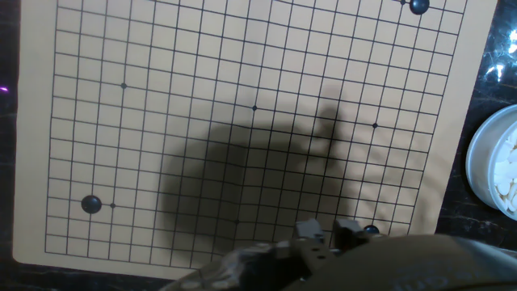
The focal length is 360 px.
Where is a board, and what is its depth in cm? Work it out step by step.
Position in the image: (232, 117)
Endpoints: (18, 139), (458, 139)
Size in pixels = 458 − 18 = 440 px
Physical size ≈ 49.5 cm
Distance from the camera = focal length × physical size ÷ size in pixels = 360 × 49.5 ÷ 440 = 40.5 cm
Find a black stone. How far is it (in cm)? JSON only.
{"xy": [90, 203], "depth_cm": 41.4}
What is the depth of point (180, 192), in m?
0.421
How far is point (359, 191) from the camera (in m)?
0.439
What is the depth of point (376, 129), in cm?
42.4
